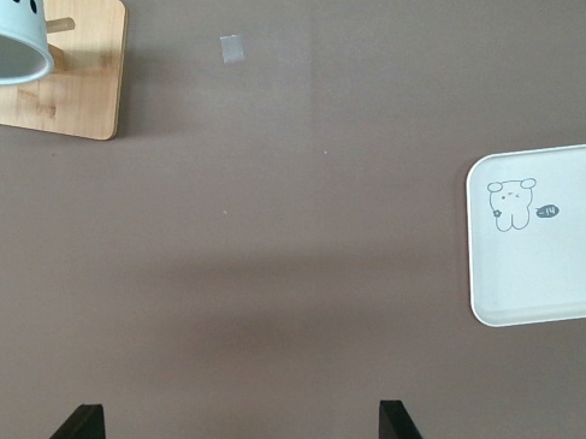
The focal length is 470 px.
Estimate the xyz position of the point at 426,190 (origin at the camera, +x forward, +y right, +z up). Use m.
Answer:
(0.580, 0.163, 0.035)

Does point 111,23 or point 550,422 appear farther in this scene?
point 550,422

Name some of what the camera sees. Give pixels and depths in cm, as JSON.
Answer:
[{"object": "tray", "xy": [572, 255], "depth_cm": 59.6}]

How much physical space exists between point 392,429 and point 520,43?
1.834 ft

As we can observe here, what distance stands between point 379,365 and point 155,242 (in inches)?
12.97

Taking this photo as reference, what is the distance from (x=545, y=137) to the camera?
577mm

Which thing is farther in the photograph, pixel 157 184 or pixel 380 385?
pixel 380 385

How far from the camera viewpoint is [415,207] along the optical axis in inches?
22.92

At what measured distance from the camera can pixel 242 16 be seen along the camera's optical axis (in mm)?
545

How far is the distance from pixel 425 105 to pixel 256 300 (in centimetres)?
31.5

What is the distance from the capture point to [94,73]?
1.762 ft

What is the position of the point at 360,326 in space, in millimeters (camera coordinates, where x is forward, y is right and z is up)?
(600, 86, -138)

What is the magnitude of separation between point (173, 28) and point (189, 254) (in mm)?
269

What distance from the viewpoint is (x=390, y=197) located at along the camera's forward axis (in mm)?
579

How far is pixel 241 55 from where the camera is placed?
55.0 centimetres

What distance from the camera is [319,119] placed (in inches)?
22.20

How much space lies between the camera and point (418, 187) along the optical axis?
22.79 inches

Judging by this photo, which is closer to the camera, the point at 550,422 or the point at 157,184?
the point at 157,184
